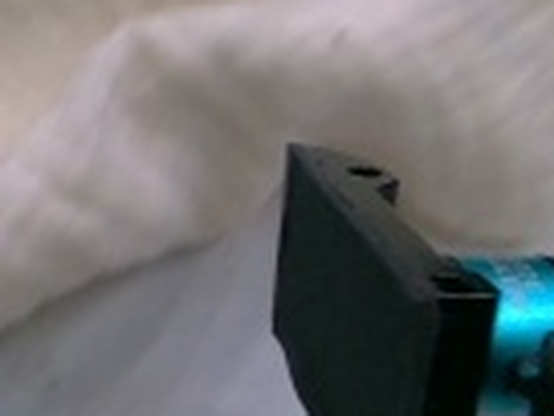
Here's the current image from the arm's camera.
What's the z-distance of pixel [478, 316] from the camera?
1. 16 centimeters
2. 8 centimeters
2. 8 centimeters

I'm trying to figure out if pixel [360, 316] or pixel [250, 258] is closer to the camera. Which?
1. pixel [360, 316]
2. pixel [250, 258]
1. pixel [360, 316]

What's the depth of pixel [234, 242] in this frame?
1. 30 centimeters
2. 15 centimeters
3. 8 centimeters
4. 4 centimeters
2. 15 centimeters

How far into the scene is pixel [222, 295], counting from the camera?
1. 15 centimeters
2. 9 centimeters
1. 15 centimeters

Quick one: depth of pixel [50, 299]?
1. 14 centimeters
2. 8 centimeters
1. 14 centimeters

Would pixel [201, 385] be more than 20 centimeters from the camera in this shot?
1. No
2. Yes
1. No

